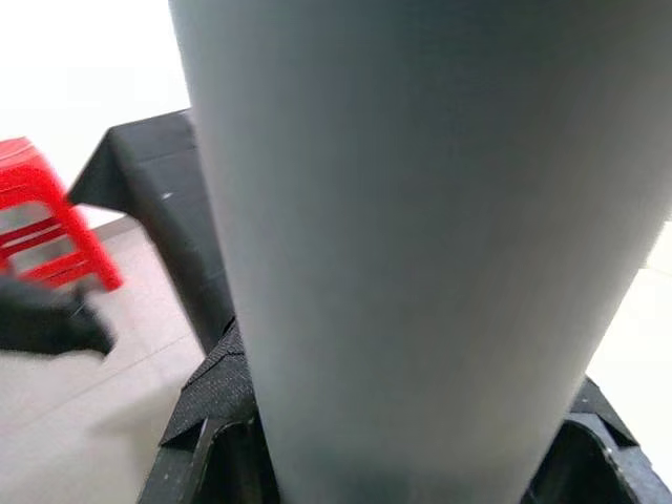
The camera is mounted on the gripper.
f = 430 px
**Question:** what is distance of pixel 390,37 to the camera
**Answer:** around 1.3in

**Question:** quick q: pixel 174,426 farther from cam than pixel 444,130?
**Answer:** yes

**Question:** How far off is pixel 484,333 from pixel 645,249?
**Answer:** around 0.8in

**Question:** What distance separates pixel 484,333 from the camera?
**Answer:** around 1.8in

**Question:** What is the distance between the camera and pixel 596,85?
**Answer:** around 1.4in

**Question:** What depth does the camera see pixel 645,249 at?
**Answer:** around 1.8in

